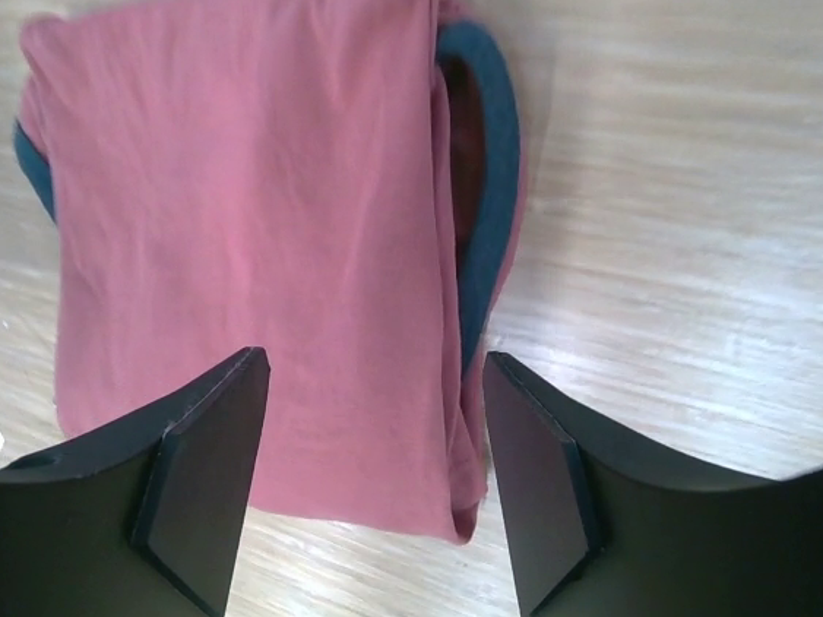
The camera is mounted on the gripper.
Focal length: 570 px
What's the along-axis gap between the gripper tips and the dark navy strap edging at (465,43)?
Roughly 10.2 centimetres.
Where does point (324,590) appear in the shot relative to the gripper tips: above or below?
Point (324,590) appears below the gripper tips in the shot.
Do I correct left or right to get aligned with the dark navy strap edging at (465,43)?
Right for the dark navy strap edging at (465,43).
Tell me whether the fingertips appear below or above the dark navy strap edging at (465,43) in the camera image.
The fingertips appear below the dark navy strap edging at (465,43) in the camera image.
